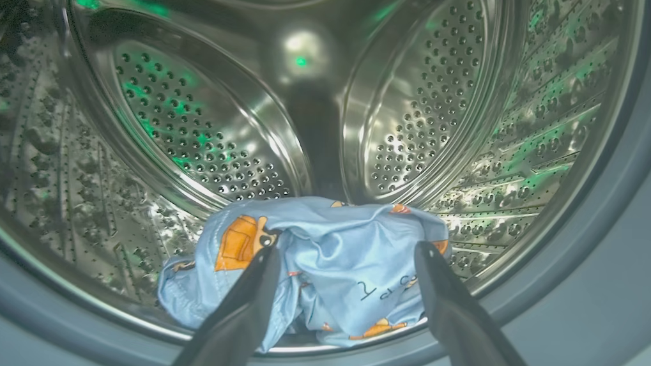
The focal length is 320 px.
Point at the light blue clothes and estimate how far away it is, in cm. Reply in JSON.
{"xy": [330, 273], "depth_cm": 17.8}
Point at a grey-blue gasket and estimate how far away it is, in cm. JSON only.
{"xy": [650, 228], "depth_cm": 11.7}
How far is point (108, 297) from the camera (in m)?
0.185
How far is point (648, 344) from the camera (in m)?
0.108
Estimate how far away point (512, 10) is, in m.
0.338
